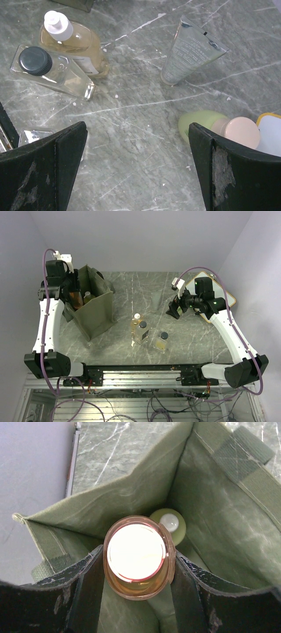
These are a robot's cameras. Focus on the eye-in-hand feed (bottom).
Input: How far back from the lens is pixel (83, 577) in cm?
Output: 8.4 centimetres
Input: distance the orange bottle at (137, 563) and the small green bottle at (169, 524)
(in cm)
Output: 15.8 centimetres
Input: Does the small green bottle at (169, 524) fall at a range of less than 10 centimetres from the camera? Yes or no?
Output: no
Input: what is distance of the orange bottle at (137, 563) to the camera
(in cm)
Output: 12.0 centimetres
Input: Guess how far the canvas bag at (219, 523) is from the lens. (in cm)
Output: 24.1 centimetres
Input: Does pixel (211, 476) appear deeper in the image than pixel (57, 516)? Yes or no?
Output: yes
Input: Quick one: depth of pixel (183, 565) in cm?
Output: 10.4 centimetres
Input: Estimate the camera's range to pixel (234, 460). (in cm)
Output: 16.1 centimetres
